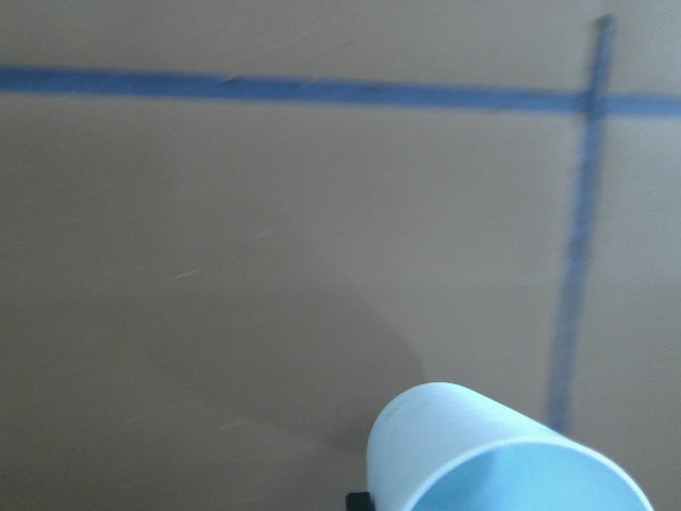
the point at (270, 146) further than 0.32 m from cam
(Y/N)
=> N
Estimate the distance that separates the point at (128, 338) and the point at (378, 25).
=> The point at (128, 338) and the point at (378, 25) sit about 0.167 m from each other.
Distance of the point at (315, 316) from the lens?
=> The camera depth at the point at (315, 316) is 0.213 m.
What's the distance to the point at (208, 309) from the camera position?
=> In this image, the depth of the point at (208, 309) is roughly 0.209 m.
What's the distance from my viewpoint to the point at (128, 338)?
=> The point at (128, 338) appears at a camera distance of 0.206 m.
